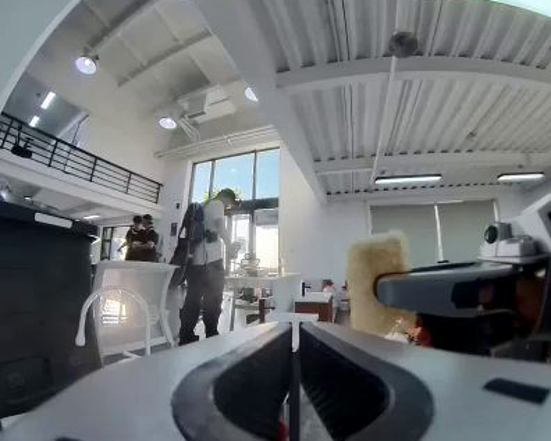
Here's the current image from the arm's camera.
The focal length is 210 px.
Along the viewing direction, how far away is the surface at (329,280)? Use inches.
186.2 in

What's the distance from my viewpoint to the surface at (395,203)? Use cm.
465.7 cm

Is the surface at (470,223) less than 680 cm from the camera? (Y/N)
Y

